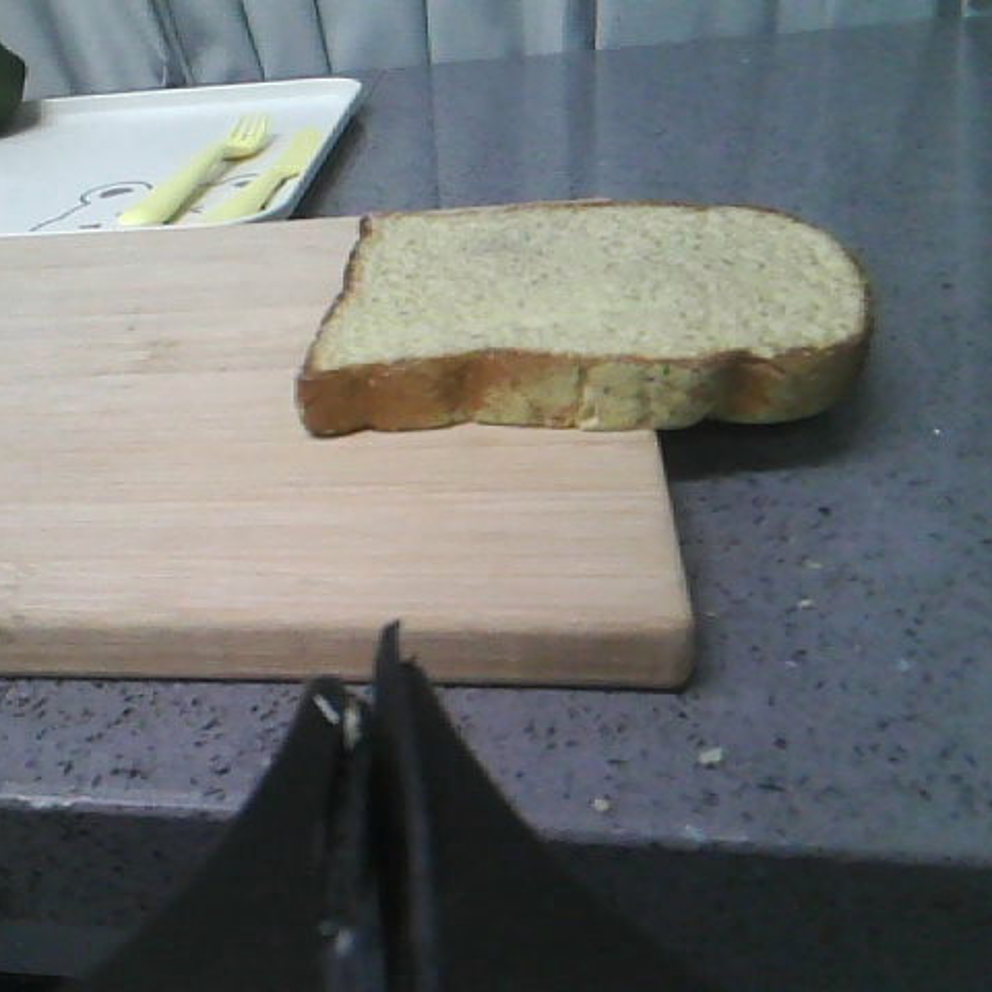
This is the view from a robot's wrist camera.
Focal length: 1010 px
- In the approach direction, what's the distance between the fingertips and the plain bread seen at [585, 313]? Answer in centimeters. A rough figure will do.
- about 16 cm
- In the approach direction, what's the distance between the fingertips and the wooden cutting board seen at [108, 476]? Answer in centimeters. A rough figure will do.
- about 14 cm
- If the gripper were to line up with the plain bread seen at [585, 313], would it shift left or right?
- right
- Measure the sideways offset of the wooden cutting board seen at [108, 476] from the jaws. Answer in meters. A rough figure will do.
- 0.06 m to the left
